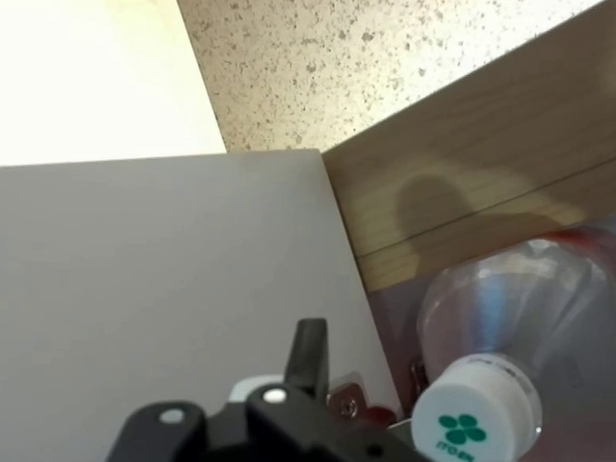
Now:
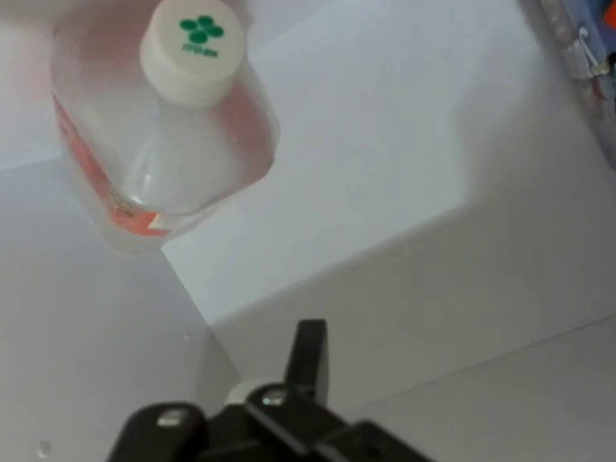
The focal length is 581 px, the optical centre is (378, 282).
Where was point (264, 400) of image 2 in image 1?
on the gripper
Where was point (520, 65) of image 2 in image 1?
out of view
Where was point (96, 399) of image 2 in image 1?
out of view
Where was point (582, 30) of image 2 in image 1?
out of view
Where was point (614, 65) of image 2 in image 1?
out of view
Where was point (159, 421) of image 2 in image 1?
on the gripper
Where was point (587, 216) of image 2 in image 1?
out of view
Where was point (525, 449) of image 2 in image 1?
out of view
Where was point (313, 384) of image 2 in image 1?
on the gripper
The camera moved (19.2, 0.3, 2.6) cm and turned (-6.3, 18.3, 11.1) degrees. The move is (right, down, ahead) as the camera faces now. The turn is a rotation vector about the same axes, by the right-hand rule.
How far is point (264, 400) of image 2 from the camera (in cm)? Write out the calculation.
Match in image 1: it moves with the camera, so can't triangulate
Estimated depth: about 11.3 cm
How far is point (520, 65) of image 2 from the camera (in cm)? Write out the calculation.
Match in image 1: out of view, so can't triangulate
Estimated depth: about 39.1 cm
